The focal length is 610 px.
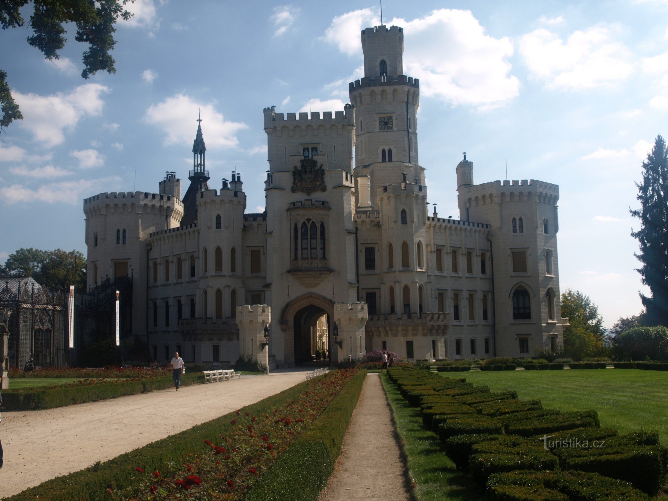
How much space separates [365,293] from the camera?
5244 cm

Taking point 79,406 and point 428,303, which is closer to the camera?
point 79,406

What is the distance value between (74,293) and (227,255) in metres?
13.5

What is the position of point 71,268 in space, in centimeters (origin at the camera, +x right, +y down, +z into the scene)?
(-3124, 212, 7294)

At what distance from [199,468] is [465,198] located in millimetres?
53454

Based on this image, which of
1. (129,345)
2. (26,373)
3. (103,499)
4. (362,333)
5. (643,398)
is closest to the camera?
(103,499)

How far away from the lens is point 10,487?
991 cm

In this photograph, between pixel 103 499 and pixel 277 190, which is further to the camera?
pixel 277 190

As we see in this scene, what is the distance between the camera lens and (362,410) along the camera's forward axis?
19.4 meters

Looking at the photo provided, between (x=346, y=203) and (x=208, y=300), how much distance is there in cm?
1432

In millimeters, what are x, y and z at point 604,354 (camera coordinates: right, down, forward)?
(21061, 8131, 47781)

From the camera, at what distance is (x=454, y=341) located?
177 ft

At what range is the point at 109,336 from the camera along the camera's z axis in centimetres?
5266

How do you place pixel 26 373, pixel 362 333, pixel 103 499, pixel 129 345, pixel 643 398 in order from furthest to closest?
pixel 129 345
pixel 362 333
pixel 26 373
pixel 643 398
pixel 103 499

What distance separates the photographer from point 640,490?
293 inches

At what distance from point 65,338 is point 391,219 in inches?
1034

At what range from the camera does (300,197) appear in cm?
5062

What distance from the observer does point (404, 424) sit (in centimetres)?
1562

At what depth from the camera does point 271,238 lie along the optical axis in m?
50.0

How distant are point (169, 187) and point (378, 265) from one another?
1179 inches

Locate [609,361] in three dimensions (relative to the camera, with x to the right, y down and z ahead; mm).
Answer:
(18267, 7389, 40688)

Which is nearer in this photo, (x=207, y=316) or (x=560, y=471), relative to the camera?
(x=560, y=471)

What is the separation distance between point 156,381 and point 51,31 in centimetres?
1630
